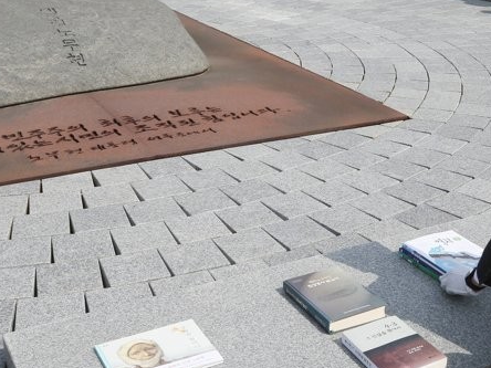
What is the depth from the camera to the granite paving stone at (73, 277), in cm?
347.7
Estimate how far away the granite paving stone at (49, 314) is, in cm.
323.6
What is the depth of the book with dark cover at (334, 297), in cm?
306.1
